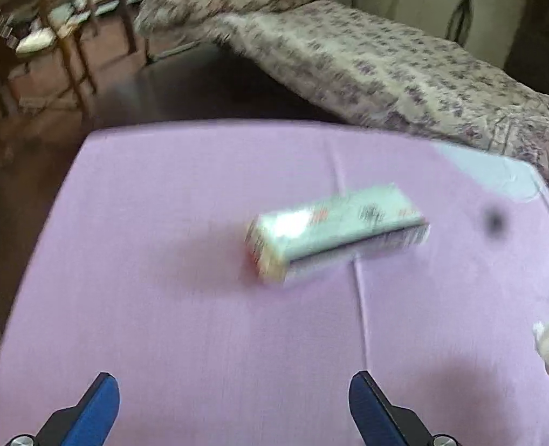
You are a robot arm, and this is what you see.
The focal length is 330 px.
| camera depth of point [270, 390] | 14.5 centimeters. |
| the box seen at [336, 231] distance to camera | 18.0 centimeters. |
| point [348, 429] depth (from camera) | 13.4 centimeters. |
| depth diff point [148, 71] - point [4, 292] | 78.4 centimeters. |
| sensor-to-point [481, 360] distance | 15.8 centimeters. |
